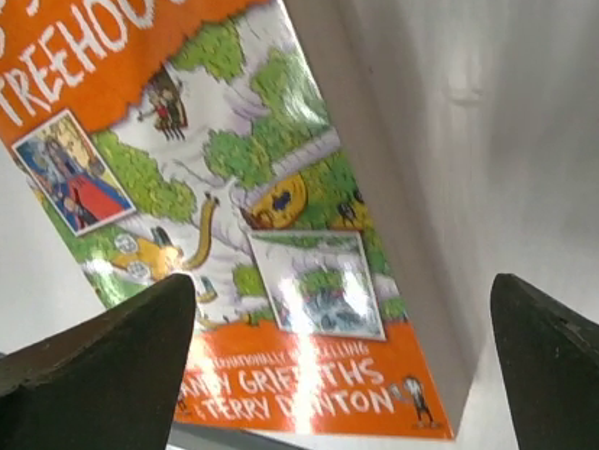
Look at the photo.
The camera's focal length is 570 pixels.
Which of the surface at (398, 120) and the surface at (45, 306) is at the greater distance from the camera?
The surface at (45, 306)
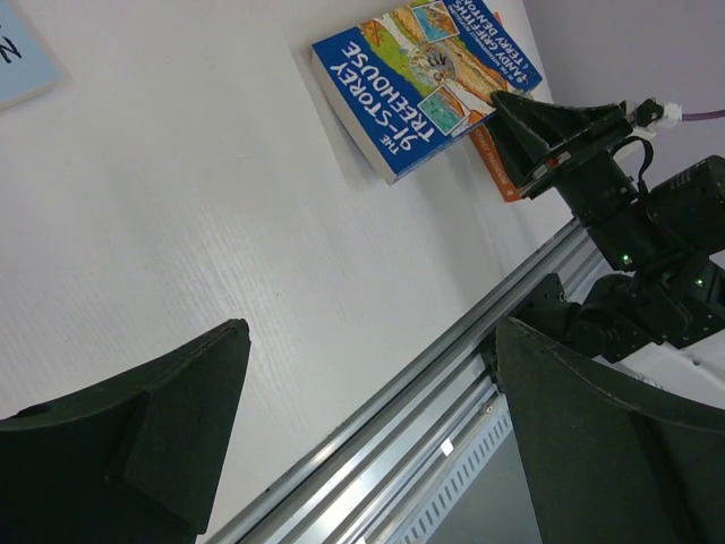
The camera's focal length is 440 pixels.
Which of the surface at (688, 416) and the surface at (241, 209) is at the greater distance from the camera?
The surface at (241, 209)
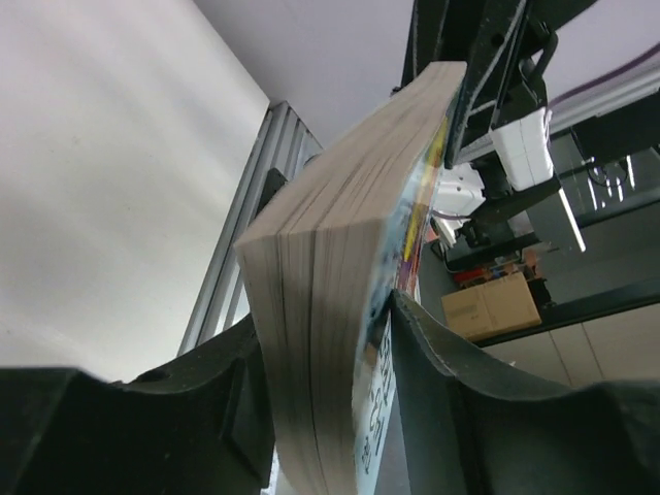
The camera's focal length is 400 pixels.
Which of the surface at (573, 362) and the surface at (444, 39) is at the greater distance from the camera?
The surface at (573, 362)
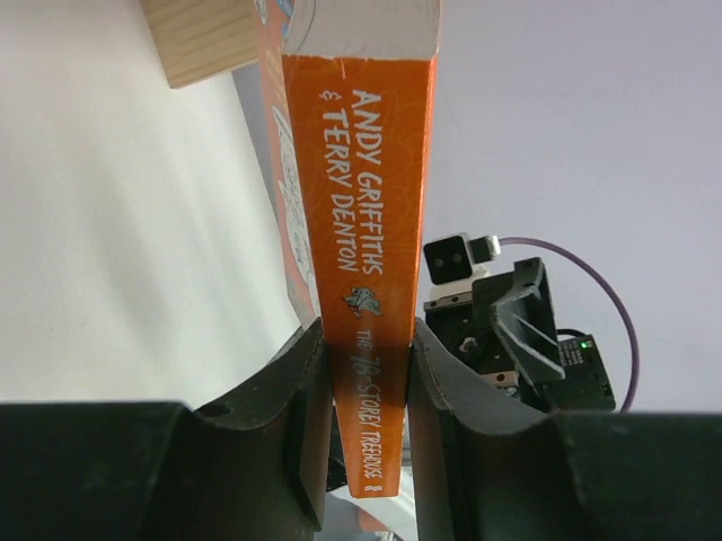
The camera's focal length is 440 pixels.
Which of the surface at (0, 337) and the surface at (378, 275) is at the greater distance from the camera?
The surface at (0, 337)
